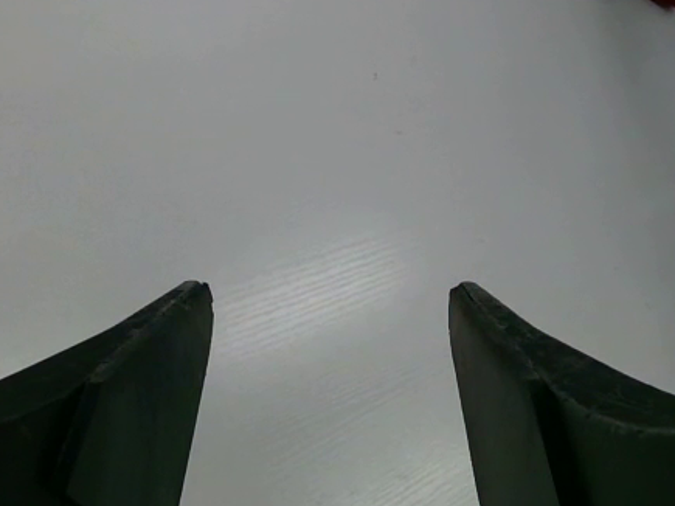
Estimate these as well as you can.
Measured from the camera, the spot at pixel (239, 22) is 18 inches away.
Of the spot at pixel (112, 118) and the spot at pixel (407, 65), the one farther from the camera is the spot at pixel (407, 65).
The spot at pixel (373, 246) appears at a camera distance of 17 inches.
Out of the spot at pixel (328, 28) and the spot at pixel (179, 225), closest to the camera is the spot at pixel (179, 225).
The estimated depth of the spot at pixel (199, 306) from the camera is 5 inches.
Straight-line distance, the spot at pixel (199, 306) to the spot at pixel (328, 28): 15 inches.
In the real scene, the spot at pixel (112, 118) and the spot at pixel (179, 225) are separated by 3 inches, point to point.
